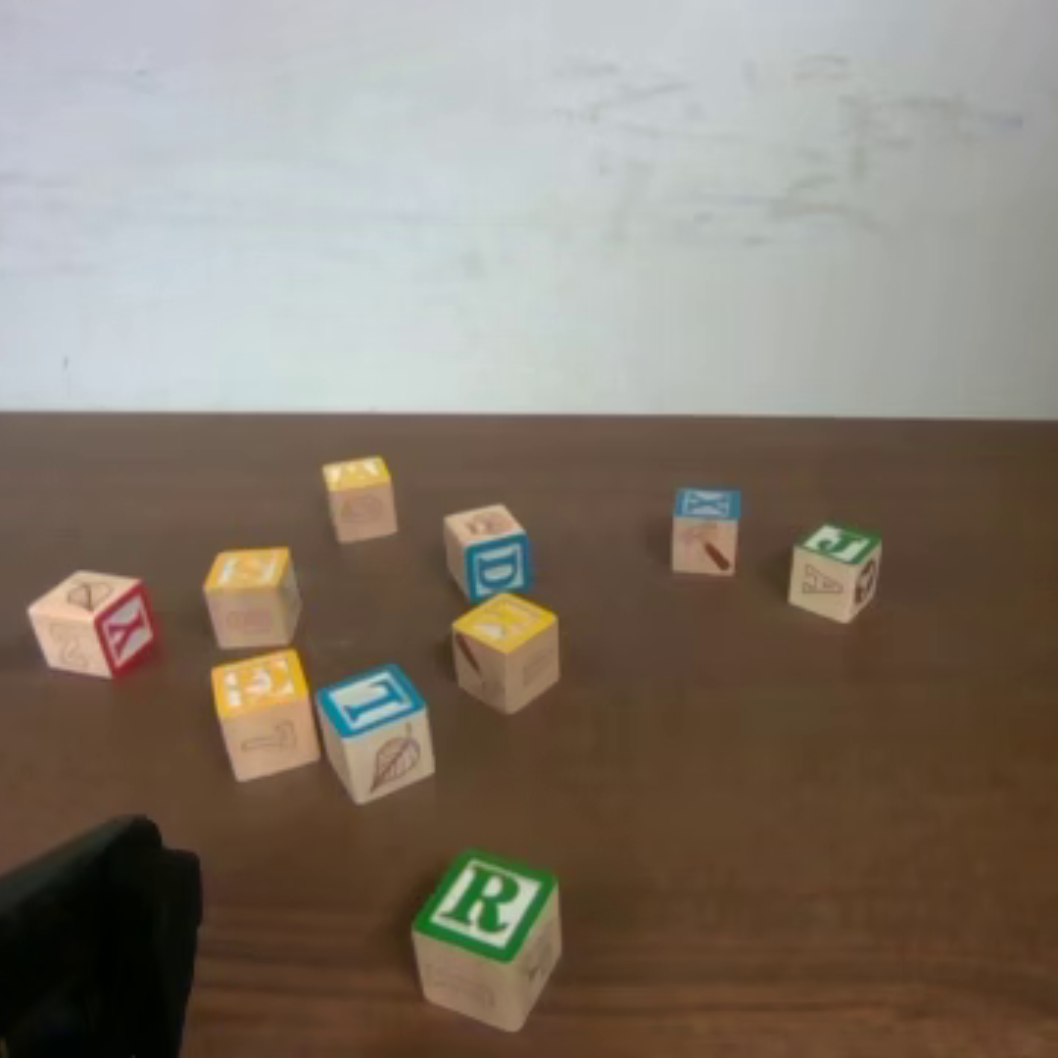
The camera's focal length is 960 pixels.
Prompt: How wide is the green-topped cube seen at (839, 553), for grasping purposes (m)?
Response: About 0.037 m.

